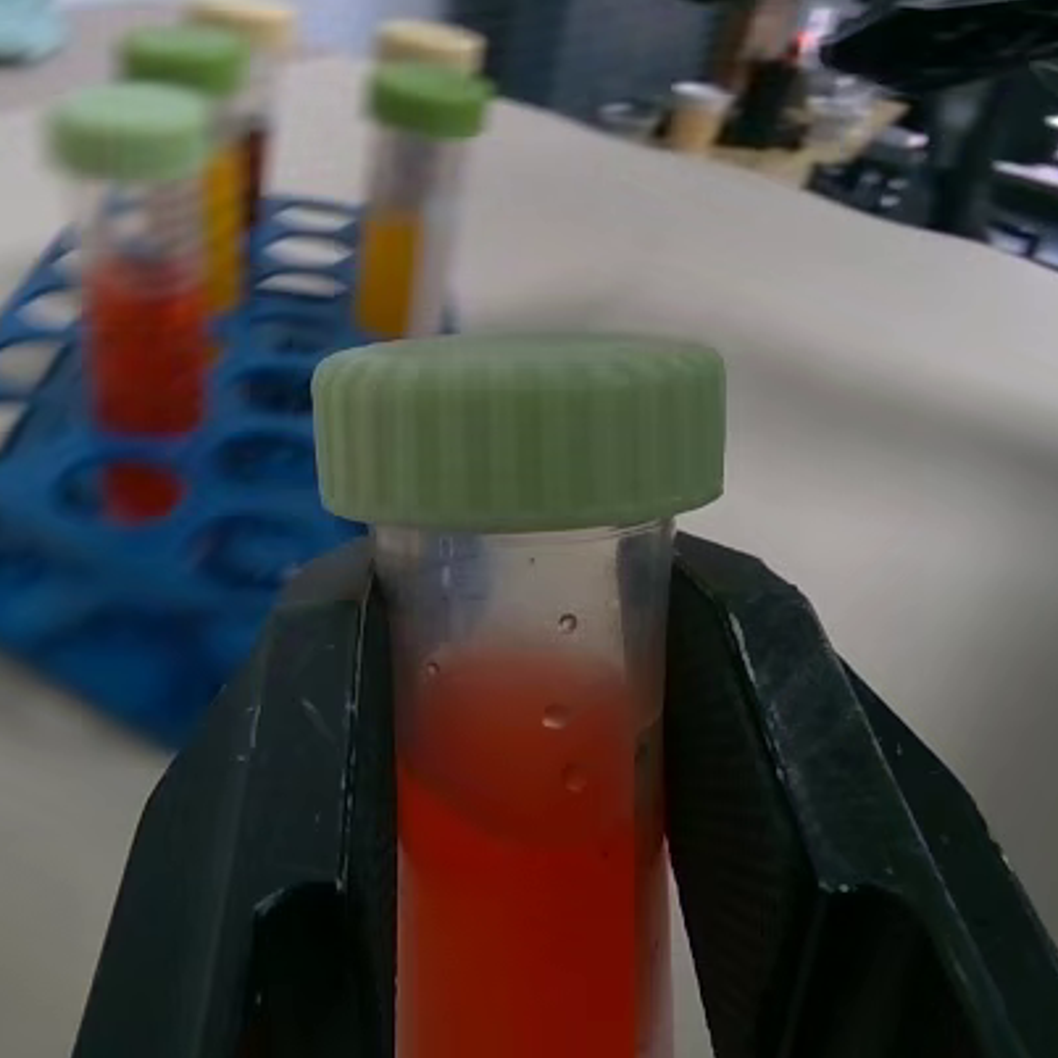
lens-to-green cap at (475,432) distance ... 72 mm
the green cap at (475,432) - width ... 14 mm
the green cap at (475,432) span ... 30 mm
